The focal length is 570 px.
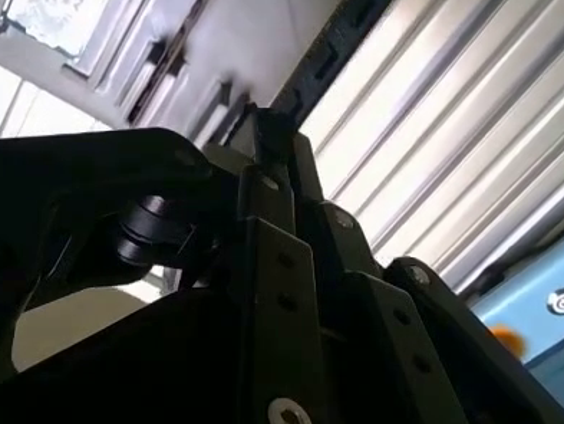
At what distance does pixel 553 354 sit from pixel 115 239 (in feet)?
0.98

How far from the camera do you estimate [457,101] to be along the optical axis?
0.903ft

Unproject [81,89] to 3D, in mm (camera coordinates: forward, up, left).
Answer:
(257, 57, 94)

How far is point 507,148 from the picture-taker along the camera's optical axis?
0.950ft

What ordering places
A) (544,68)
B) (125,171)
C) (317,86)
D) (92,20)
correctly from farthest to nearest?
(544,68) → (92,20) → (317,86) → (125,171)

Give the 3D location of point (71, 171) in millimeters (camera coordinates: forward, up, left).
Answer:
(90, 6, 34)

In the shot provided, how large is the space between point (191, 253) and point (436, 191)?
0.22 m

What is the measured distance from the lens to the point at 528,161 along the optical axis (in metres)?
0.29

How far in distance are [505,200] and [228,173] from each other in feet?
0.75

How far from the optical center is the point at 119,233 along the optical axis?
0.10 m

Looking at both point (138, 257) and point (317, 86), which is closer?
point (138, 257)

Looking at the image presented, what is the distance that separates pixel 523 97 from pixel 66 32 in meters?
0.21

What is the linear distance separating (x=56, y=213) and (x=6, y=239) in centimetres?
1.3

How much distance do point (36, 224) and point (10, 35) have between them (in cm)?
20.3

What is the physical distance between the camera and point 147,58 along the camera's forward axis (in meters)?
0.25

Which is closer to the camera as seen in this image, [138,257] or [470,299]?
[138,257]

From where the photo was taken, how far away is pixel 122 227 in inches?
4.00

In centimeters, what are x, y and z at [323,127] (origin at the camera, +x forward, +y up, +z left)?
(28.0, 4.2, -2.0)

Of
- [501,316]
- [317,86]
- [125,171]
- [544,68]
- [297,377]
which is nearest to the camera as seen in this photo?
[297,377]

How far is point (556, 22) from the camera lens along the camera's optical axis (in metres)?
0.26

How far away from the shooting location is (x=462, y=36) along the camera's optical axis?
0.26 metres

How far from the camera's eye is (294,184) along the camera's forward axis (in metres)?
0.13
